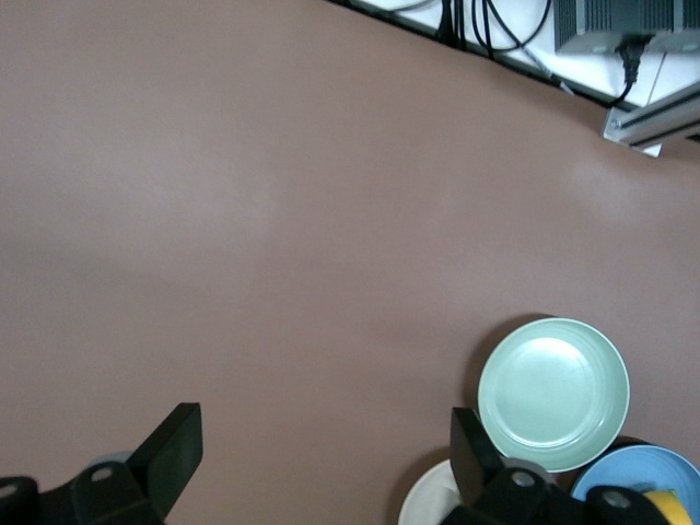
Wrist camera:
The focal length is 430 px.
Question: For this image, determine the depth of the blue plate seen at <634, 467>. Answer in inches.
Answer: 21.8 inches

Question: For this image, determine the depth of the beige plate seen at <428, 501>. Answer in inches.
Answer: 21.1 inches

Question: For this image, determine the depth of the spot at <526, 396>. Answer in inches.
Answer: 21.4 inches

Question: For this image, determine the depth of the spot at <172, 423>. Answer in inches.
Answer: 5.2 inches

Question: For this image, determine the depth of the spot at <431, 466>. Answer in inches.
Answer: 21.5 inches

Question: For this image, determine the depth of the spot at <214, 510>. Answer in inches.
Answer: 20.8 inches

